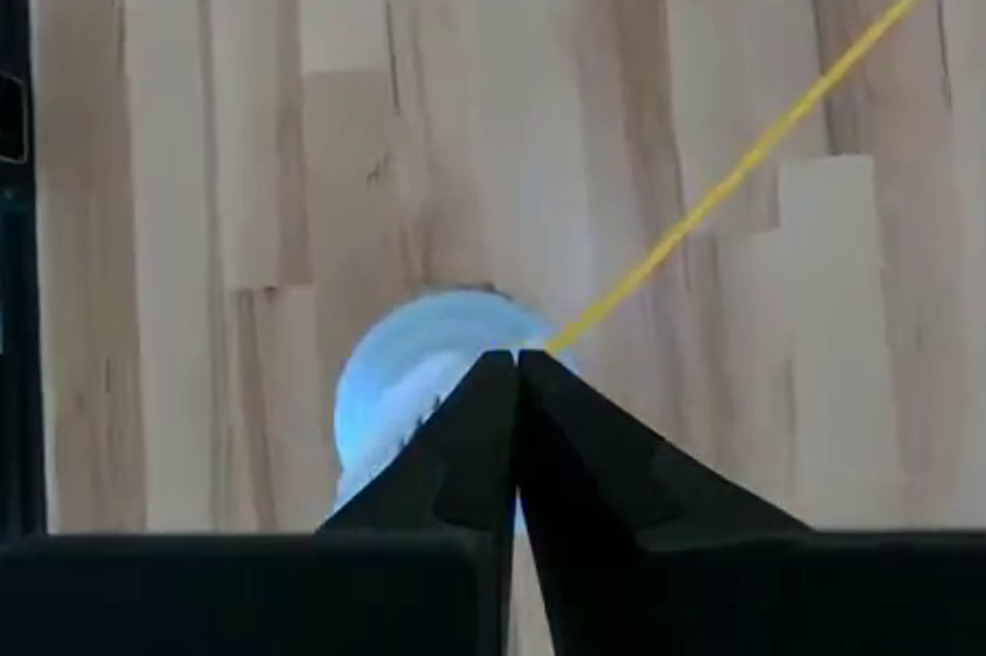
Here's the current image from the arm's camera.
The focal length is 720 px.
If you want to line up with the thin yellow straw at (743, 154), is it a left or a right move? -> right
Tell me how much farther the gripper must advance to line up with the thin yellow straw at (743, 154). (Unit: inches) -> 9
